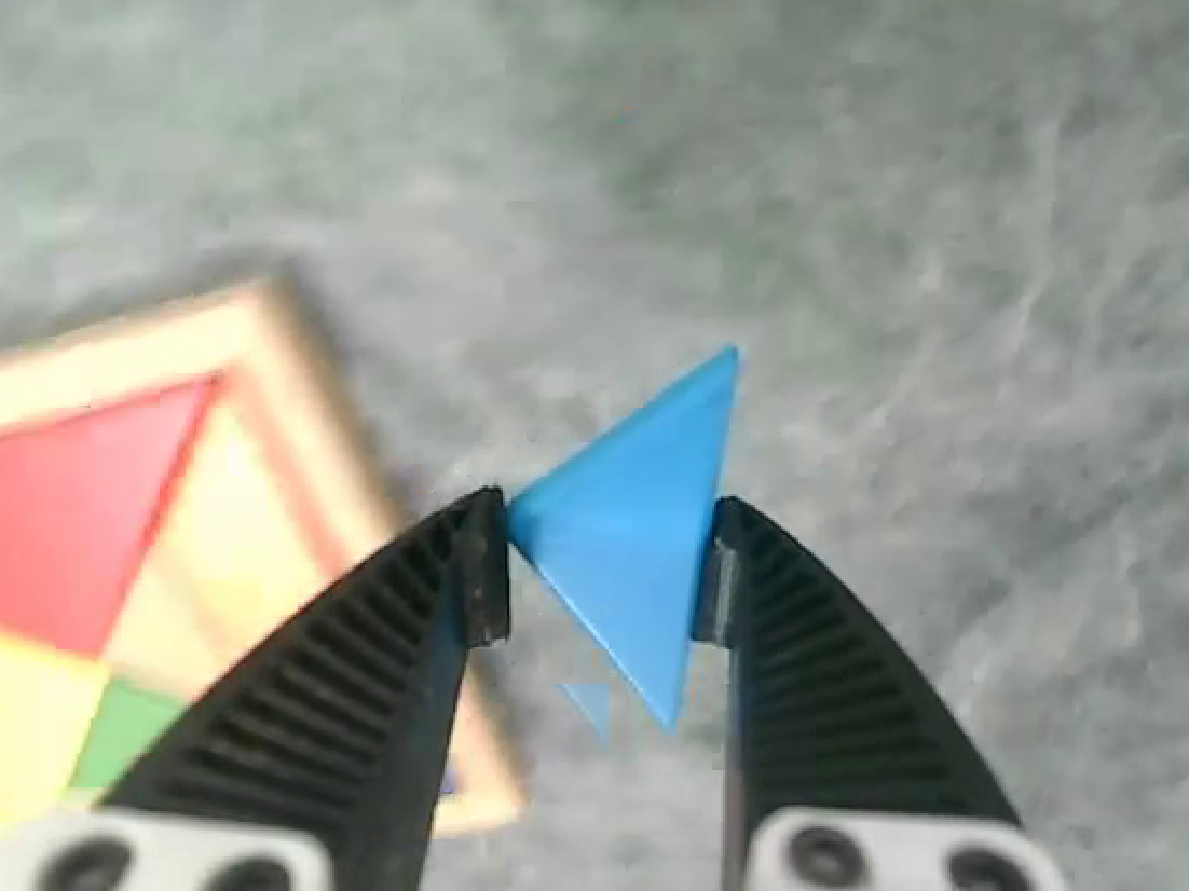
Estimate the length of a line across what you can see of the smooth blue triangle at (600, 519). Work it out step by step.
Real size ≈ 2.5 cm
Endpoints: (508, 503), (705, 538)
Size in the image = √((705 − 508)² + (538 − 503)²) = 200 px
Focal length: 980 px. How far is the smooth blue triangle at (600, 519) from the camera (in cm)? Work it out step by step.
Depth = focal length × real size / size in the image = 980 × 2.5 / 200 = 12.2 cm
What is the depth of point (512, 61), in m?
0.135
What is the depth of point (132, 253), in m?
0.152
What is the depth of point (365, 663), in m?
0.095
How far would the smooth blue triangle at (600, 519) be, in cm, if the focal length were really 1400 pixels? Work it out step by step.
Depth = focal length × real size / size in the image = 1400 × 2.5 / 200 = 17.5 cm
